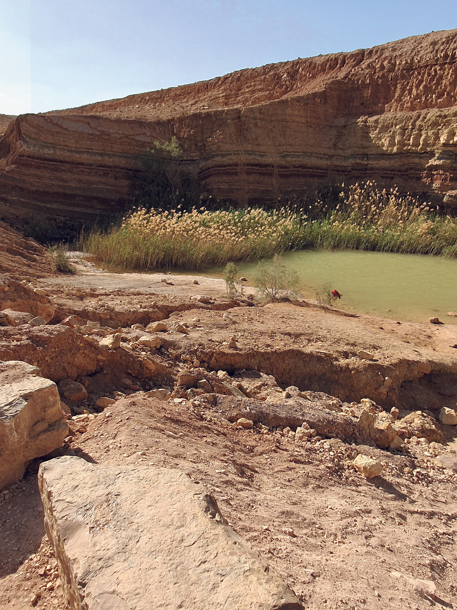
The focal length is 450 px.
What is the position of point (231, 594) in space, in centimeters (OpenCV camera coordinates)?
(1, 70, 111)

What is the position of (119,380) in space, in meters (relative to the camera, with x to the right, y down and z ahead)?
(-0.68, 0.47, 2.84)

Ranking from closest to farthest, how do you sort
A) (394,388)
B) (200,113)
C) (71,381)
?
(71,381)
(394,388)
(200,113)

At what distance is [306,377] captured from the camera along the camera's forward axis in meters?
3.59

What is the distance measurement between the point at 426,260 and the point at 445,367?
6.92m

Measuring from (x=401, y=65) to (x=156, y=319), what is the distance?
14.4m

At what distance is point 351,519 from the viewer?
6.13 ft

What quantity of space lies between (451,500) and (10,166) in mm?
13749

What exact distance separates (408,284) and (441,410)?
484cm

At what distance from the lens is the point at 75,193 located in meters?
13.2

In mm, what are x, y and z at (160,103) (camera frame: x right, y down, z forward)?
(-3328, -9843, 22172)

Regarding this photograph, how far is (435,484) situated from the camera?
254 cm

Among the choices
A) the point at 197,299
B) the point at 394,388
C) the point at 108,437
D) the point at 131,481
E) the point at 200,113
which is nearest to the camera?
the point at 131,481

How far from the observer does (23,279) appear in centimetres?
548

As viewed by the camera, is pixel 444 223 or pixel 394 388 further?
pixel 444 223

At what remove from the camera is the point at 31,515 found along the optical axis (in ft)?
5.35

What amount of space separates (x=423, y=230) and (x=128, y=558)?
11.2 meters

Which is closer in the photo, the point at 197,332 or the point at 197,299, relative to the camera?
the point at 197,332

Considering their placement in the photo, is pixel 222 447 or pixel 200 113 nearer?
pixel 222 447

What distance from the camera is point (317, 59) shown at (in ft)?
57.9

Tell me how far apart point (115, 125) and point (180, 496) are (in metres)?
14.4

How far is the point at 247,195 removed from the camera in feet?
47.4

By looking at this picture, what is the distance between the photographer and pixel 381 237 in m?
11.3
